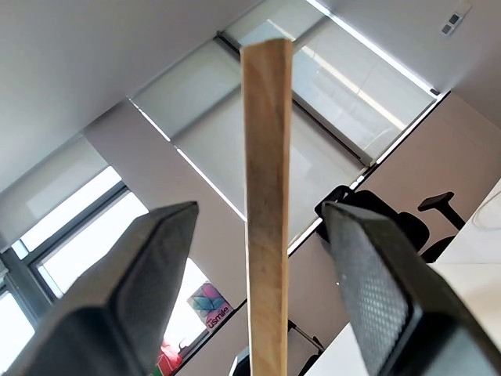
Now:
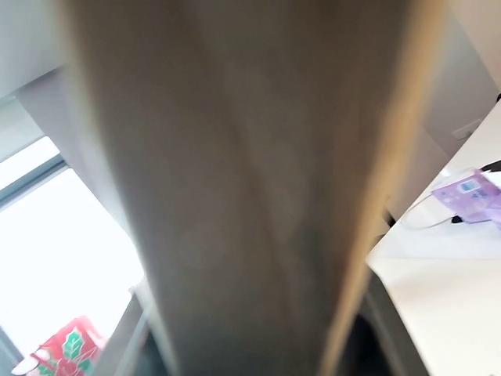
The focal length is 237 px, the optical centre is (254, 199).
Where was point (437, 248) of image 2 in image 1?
out of view
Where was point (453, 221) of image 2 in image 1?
out of view
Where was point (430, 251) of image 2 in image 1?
out of view
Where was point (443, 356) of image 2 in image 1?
out of view
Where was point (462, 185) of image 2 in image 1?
out of view
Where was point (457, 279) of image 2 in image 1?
out of view
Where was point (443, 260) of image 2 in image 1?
out of view
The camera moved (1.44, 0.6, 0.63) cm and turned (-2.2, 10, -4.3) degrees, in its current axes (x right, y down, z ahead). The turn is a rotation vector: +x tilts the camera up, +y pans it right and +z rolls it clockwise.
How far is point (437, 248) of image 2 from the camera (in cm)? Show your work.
In image 1: out of view, so can't triangulate
Depth ≈ 56.1 cm
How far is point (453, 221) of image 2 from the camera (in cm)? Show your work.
In image 1: out of view, so can't triangulate
Depth ≈ 60.3 cm
